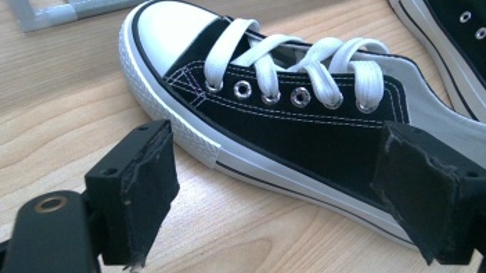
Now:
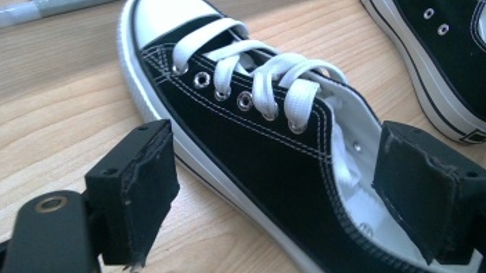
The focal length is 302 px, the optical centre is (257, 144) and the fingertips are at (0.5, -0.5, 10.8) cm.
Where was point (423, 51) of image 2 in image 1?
[458, 56]
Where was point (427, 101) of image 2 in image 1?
[461, 106]
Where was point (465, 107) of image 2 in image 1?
out of view
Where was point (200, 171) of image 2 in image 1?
[251, 171]
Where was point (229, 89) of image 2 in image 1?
[278, 91]
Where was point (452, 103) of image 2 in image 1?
out of view
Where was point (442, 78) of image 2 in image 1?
[480, 83]
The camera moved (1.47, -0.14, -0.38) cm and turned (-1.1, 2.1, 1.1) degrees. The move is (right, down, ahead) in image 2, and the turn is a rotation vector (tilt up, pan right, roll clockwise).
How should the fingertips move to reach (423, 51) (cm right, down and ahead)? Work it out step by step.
Match in image 1: (458, 56)
Lens distortion: small
With the camera's turn undone = (458, 56) rotated by (1.1, -2.1, -1.1) degrees = (442, 48)
Shift in x = 442 − 423 = 19 px
Pixels from centre = 442 − 257 = 185 px
Depth = (focal length × move right − pixels from centre × move ahead) / shift = (302 × 1.47 − 185 × (-0.38)) / 19 = (443.94 − (-70.3)) / 19 = 514.24 / 19 = 27.1 cm
Right of the camera = (x − centre x) × depth / focal length = (423 − 257) × 27.1 / 302 = 14.9 cm
Down from the camera = (y − centre y) × depth / focal length = (51 − 144) × 27.1 / 302 = -8.3 cm
Offset = (right, down, depth) − fingertips = (14.9, -8.3, 27.1) − (0.5, -0.5, 10.8) = (14.4, -7.8, 16.3) cm
Between the fingers? no
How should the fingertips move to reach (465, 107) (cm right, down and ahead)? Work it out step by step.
Match in image 1: out of view, so can't triangulate
Depth by eye ≈ 23.4 cm
Right of the camera ≈ 16.3 cm
Down from the camera ≈ -2.9 cm
Offset = (right, down, depth) − fingertips = (16.3, -2.9, 23.4) − (0.5, -0.5, 10.8) = (15.8, -2.4, 12.6) cm
Between the fingers? no
